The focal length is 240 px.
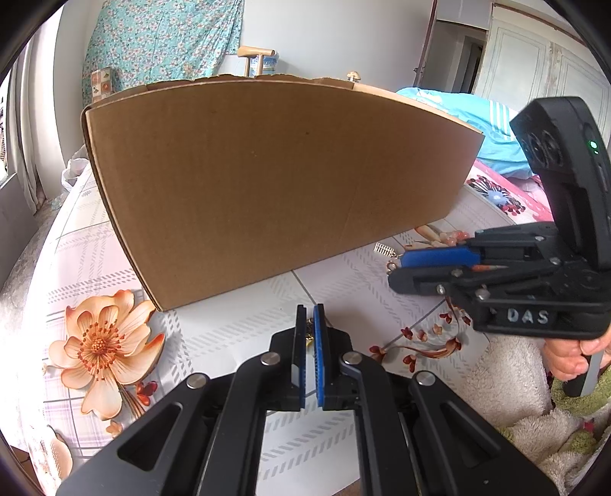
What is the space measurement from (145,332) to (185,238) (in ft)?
0.21

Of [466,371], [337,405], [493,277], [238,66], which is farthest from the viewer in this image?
[238,66]

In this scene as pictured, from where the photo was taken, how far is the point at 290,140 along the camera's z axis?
0.274 ft

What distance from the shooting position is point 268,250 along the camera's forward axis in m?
0.12

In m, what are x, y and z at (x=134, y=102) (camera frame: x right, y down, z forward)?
(-0.051, -0.046, 0.044)

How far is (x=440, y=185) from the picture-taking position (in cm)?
17.3

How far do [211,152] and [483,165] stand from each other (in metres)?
0.64

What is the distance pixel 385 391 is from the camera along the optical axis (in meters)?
0.06

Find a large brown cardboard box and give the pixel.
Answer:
[275,182]

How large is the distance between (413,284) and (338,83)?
11.88 inches

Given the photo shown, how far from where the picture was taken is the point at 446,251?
0.14 m

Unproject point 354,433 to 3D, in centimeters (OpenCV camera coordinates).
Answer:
(2.3, 8.2, 8.6)

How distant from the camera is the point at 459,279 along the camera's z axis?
10.1 centimetres

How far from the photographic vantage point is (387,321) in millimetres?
134

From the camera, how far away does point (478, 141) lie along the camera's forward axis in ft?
0.52

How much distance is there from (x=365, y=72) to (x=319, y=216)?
249.9cm

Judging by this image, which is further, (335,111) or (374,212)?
(374,212)

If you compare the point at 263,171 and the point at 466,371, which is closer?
the point at 263,171
